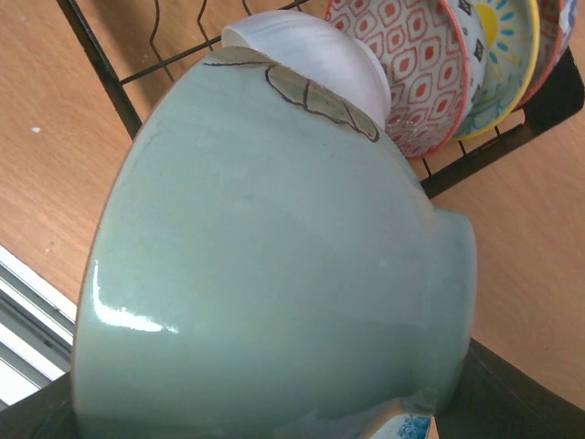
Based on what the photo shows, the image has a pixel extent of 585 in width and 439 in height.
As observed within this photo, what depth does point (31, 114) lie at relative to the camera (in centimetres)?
24.9

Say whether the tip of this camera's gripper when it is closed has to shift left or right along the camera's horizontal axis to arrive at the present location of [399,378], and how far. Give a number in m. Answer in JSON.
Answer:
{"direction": "right", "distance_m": 0.022}

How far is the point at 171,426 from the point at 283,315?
26 mm

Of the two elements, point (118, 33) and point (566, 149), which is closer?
point (118, 33)

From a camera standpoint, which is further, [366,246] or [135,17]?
[135,17]

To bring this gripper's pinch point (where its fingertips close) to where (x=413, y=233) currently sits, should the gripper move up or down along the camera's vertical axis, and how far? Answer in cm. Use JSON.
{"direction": "up", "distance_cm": 3.0}

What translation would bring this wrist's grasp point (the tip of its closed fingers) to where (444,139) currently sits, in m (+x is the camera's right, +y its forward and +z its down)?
(0.088, 0.109, -0.078)

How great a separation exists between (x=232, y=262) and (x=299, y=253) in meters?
0.012

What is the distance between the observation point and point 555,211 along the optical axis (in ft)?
1.062

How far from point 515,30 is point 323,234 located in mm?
198

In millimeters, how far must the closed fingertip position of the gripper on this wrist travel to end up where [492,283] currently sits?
281

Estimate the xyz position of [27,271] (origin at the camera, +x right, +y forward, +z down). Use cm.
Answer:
(-18.4, 25.0, 3.8)

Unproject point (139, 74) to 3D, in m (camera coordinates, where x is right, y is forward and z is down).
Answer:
(-0.108, 0.255, -0.102)

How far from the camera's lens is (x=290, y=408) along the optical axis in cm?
6.2

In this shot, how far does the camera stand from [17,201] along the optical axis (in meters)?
0.248

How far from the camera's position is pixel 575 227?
327 mm

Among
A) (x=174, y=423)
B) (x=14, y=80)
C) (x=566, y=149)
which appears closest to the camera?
(x=174, y=423)

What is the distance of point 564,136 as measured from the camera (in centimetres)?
32.4

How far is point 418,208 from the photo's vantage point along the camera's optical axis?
80 millimetres

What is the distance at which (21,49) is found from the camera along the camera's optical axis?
0.811 feet

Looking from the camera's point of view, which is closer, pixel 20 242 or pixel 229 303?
pixel 229 303

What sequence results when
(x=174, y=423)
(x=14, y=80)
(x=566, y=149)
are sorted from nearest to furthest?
(x=174, y=423) → (x=14, y=80) → (x=566, y=149)

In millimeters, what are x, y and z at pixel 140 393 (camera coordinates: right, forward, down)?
(-25, 59, 29)

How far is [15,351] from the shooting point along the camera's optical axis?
0.248 metres

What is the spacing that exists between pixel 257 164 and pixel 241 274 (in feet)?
0.066

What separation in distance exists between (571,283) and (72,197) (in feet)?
1.402
